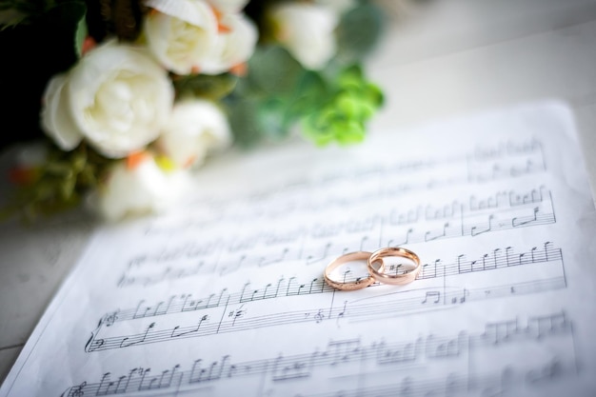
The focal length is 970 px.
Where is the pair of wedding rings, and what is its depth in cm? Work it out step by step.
Location: (374, 270)
Edges: (324, 274), (419, 263)
Size in the image = √((419 − 324)² + (274 − 263)²) = 96 px
Physical size ≈ 3.8 cm
Depth = focal length × physical size ÷ size in the image = 970 × 3.8 ÷ 96 = 38.4 cm
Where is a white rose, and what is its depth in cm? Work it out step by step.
Location: (109, 101)
Edges: (41, 121), (170, 83)
Size in the image = √((170 − 41)² + (121 − 83)²) = 134 px
Physical size ≈ 6.1 cm
Depth = focal length × physical size ÷ size in the image = 970 × 6.1 ÷ 134 = 44.2 cm
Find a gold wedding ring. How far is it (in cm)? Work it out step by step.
Location: (350, 283)
Edges: (324, 276), (383, 266)
Size in the image = √((383 − 324)² + (276 − 266)²) = 60 px
Physical size ≈ 2.4 cm
Depth = focal length × physical size ÷ size in the image = 970 × 2.4 ÷ 60 = 38.8 cm
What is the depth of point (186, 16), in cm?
42.7
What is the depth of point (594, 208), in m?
0.389
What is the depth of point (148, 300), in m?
0.413
